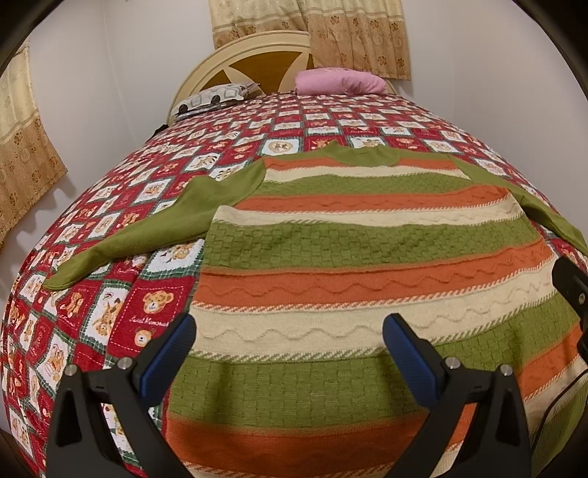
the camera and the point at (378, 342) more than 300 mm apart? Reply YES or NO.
NO
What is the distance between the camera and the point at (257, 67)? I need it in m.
1.298 m
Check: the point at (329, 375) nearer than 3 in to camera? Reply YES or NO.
NO
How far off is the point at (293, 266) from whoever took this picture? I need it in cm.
18.5 cm
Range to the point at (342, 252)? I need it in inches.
7.4 in
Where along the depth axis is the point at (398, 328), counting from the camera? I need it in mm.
88 mm
